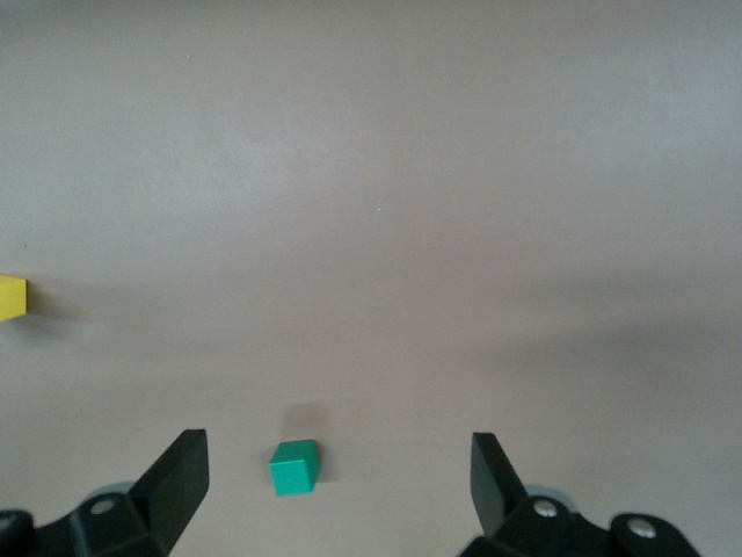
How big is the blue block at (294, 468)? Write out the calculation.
Real size ~ 6.8 cm
Endpoints: (291, 441), (298, 494)
Apparent size = sqrt((298 - 291)**2 + (494 - 441)**2) = 53 px
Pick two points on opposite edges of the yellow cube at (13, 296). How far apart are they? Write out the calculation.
Real size ~ 5.2 cm
Endpoints: (13, 277), (13, 317)
Apparent size = 317 - 277 = 40 px
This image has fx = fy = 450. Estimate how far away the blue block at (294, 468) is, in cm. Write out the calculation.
Depth = focal length * real size / apparent size = 450 * 6.8 / 53 = 57.7 cm
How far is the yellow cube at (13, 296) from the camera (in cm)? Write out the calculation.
Depth = focal length * real size / apparent size = 450 * 5.2 / 40 = 58.5 cm
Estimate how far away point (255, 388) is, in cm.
60.6
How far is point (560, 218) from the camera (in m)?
0.531
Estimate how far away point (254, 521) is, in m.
0.647
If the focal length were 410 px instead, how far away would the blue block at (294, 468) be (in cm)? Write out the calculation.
Depth = focal length * real size / apparent size = 410 * 6.8 / 53 = 52.6 cm
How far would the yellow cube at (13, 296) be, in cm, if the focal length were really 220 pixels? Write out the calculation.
Depth = focal length * real size / apparent size = 220 * 5.2 / 40 = 28.6 cm
